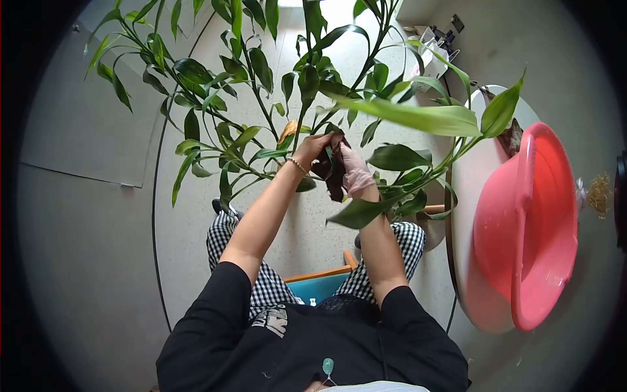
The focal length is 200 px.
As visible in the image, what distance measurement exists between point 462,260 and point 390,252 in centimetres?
14.2

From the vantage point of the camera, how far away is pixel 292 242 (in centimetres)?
101.2

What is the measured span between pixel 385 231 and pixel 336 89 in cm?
33.4

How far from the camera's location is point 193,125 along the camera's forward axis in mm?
391

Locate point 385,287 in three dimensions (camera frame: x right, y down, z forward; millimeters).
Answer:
(114, 162, 342)

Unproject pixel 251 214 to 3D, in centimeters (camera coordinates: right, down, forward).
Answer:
(-12.7, 2.2, 32.9)

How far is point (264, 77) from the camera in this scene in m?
0.469

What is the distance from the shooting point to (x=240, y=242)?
1.001ft

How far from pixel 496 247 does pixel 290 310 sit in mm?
352

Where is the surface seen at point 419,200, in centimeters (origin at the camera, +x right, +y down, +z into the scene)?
(16.9, -0.1, 33.0)

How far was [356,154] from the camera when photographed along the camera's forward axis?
0.423 meters

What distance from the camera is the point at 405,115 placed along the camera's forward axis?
0.409 ft

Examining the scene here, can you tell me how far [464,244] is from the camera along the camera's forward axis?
0.280m

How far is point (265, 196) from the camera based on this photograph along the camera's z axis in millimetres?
347

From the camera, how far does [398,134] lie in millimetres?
1074
